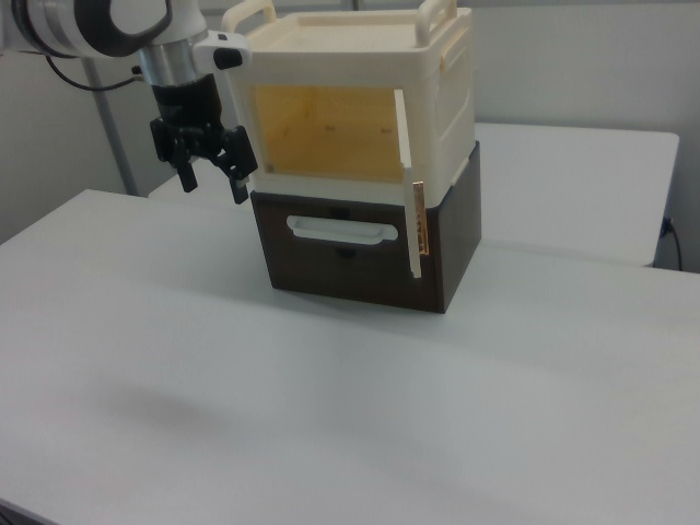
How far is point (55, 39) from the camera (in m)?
0.677
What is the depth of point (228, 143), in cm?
81.1
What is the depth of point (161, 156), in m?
0.896
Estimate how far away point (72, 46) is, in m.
0.674
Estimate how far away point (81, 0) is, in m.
0.634
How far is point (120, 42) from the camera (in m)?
0.666
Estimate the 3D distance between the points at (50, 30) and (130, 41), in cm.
8.0
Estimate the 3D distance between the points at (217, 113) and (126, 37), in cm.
16.9
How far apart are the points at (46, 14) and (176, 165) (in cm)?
26.7
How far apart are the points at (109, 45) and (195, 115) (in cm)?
15.0
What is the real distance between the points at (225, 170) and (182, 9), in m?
0.197
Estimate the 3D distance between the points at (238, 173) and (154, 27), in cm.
20.4
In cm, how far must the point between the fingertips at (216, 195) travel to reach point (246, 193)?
5.7
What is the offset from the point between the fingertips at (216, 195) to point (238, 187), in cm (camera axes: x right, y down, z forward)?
3.9, -0.5, -4.5
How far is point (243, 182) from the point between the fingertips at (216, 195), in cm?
6.1
